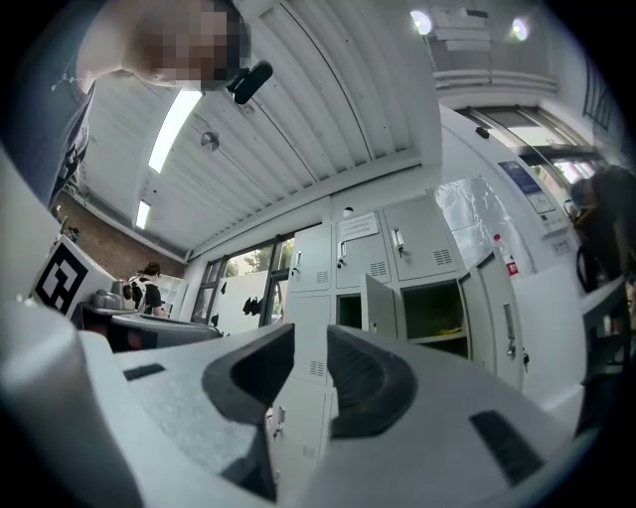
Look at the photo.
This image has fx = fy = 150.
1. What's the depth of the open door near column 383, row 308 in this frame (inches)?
About 18.3 in from the camera.
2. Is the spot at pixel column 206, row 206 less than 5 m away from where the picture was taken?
yes
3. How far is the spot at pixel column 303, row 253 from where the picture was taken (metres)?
Roughly 0.950 m from the viewpoint.
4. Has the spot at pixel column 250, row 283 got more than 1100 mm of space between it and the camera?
yes
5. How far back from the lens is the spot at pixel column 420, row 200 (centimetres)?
It's roughly 67.4 cm from the lens.
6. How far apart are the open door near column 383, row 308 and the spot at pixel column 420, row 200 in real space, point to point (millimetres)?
Just about 612 mm.
